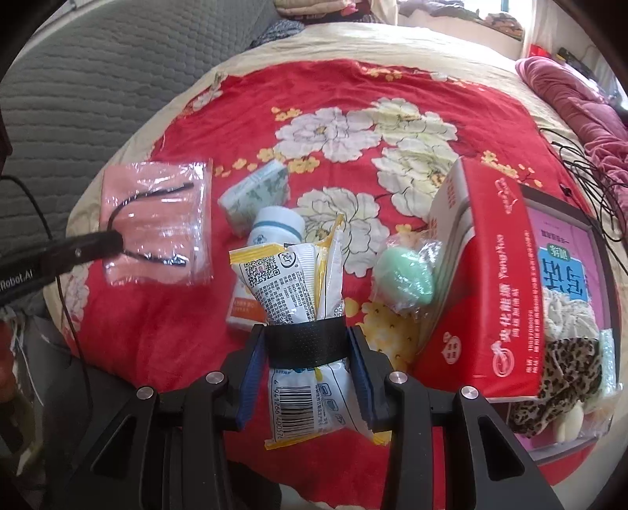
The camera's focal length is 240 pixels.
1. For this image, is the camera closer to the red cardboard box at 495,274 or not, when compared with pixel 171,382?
Yep.
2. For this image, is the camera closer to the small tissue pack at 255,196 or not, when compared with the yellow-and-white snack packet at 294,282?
Nope.
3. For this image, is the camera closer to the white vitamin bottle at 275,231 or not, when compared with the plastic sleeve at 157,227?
Nope.
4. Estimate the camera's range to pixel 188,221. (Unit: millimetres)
157 mm.
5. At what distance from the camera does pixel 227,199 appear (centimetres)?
20.9 cm.
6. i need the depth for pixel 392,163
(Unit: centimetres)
26.7 cm.
